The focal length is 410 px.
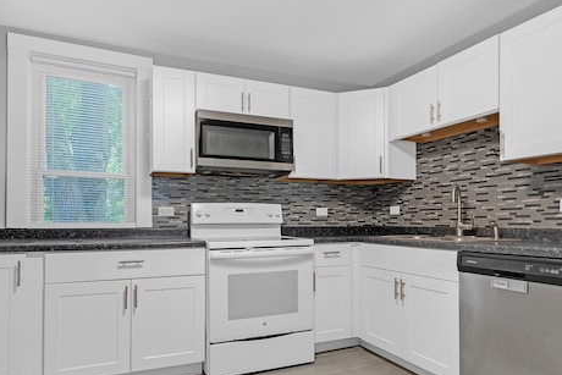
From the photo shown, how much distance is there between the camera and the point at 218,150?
311 centimetres

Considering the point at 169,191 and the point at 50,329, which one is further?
the point at 169,191

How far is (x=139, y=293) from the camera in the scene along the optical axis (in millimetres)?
2573

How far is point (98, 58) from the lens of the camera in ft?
10.5

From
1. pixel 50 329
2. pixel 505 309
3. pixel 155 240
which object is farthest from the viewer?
pixel 155 240

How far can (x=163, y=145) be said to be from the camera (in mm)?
3058

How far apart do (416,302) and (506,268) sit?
79 centimetres

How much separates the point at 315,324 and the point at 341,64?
2.24 meters

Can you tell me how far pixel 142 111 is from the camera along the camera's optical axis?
10.9ft

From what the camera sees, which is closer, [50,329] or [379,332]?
[50,329]

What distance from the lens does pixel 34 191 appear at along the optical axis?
303 cm

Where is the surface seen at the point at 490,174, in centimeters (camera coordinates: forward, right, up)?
(289, 150, 9)

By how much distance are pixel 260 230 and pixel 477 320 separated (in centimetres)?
188

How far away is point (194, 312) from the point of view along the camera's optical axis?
2.71 meters

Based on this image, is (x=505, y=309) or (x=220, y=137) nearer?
(x=505, y=309)

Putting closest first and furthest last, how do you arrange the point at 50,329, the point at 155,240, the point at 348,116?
the point at 50,329, the point at 155,240, the point at 348,116

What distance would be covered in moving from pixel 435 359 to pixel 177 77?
2.64 m

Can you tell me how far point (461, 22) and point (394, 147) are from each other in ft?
3.48

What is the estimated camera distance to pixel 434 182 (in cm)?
342

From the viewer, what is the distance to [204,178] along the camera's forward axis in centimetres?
345

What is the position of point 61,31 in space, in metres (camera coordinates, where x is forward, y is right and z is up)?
(3.06, -1.60, 1.13)

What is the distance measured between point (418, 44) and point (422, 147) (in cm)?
86

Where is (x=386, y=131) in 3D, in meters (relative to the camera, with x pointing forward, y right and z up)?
(3.51, 0.91, 0.48)
